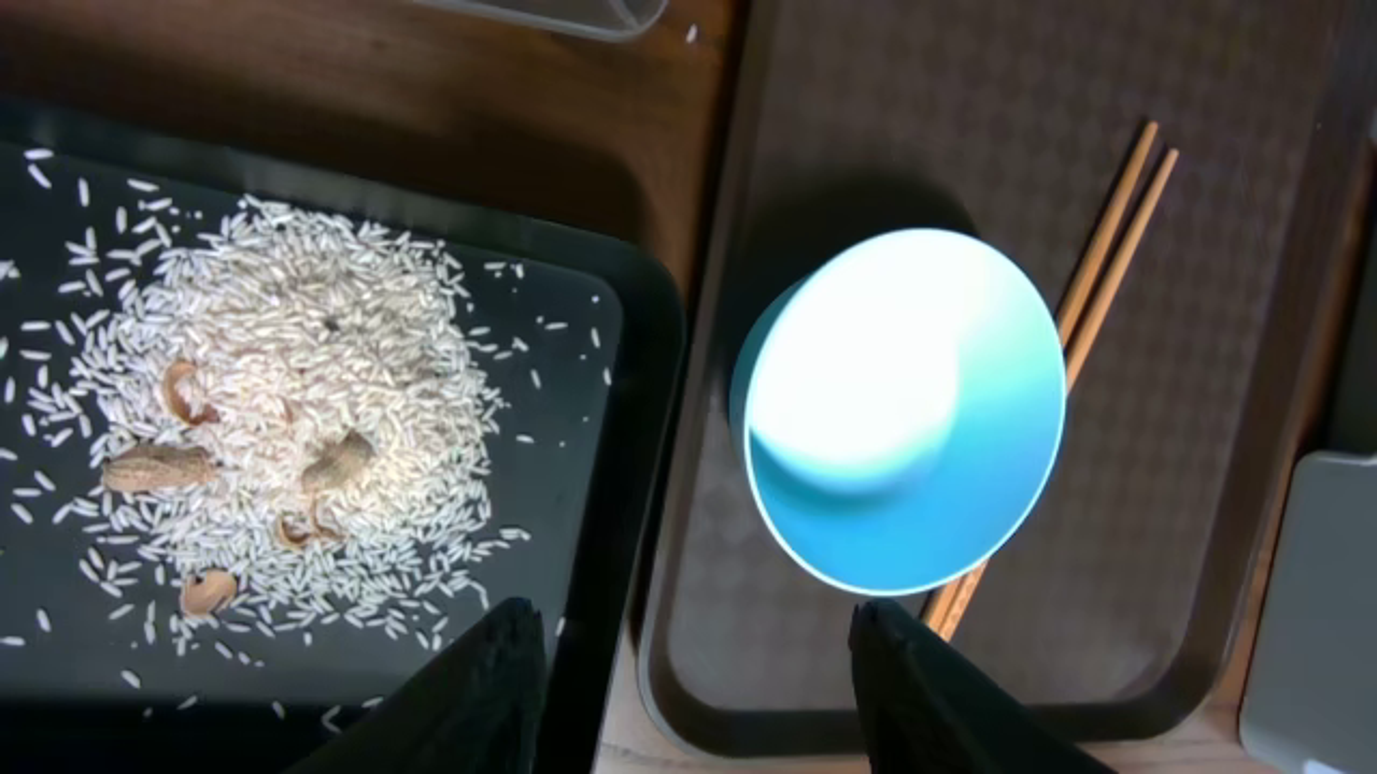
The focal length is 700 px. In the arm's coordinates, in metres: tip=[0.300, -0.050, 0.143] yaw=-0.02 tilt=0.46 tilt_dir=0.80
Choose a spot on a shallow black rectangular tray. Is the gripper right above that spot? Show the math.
Shallow black rectangular tray: at (575, 484)
Where the gripper would land: (550, 433)
Error right in the image ≈ 0.008 m
Error up in the image ≈ -0.019 m
Image right, in the arm's axes = (cos(yaw), sin(yaw)) = (cos(-0.02), sin(-0.02)) = (1.000, -0.020)
Image up, in the arm's axes = (-sin(yaw), cos(yaw)) = (0.020, 1.000)
Move = error right × image right + error up × image up = 0.008 × (1.000, -0.020) + (-0.019) × (0.020, 1.000) = (0.008, -0.019) m
New position = tip + move = (0.300, -0.050) + (0.008, -0.019) = (0.308, -0.069) m
Length of the move = √(0.008² + (-0.019)²) = 0.021 m
Lined up (within 0.02 m)? 0.021 ≥ 0.02, so no
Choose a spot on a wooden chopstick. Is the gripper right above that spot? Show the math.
Wooden chopstick: at (1079, 330)
Where the gripper would land: (550, 433)
Error right in the image ≈ 0.221 m
Error up in the image ≈ 0.034 m
Image right, in the arm's axes = (cos(yaw), sin(yaw)) = (cos(-0.02), sin(-0.02)) = (1.000, -0.020)
Image up, in the arm's axes = (-sin(yaw), cos(yaw)) = (0.020, 1.000)
Move = error right × image right + error up × image up = 0.221 × (1.000, -0.020) + 0.034 × (0.020, 1.000) = (0.222, 0.030) m
New position = tip + move = (0.300, -0.050) + (0.222, 0.030) = (0.522, -0.020) m
Length of the move = √(0.222² + 0.030²) = 0.224 m
Lined up (within 0.02 m)? 0.224 ≥ 0.02, so no
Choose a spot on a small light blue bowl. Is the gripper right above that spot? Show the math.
Small light blue bowl: at (896, 407)
Where the gripper would land: (550, 433)
Error right in the image ≈ 0.130 m
Error up in the image ≈ 0.005 m
Image right, in the arm's axes = (cos(yaw), sin(yaw)) = (cos(-0.02), sin(-0.02)) = (1.000, -0.020)
Image up, in the arm's axes = (-sin(yaw), cos(yaw)) = (0.020, 1.000)
Move = error right × image right + error up × image up = 0.130 × (1.000, -0.020) + 0.005 × (0.020, 1.000) = (0.130, 0.002) m
New position = tip + move = (0.300, -0.050) + (0.130, 0.002) = (0.430, -0.048) m
Length of the move = √(0.130² + 0.002²) = 0.130 m
Lined up (within 0.02 m)? 0.130 ≥ 0.02, so no
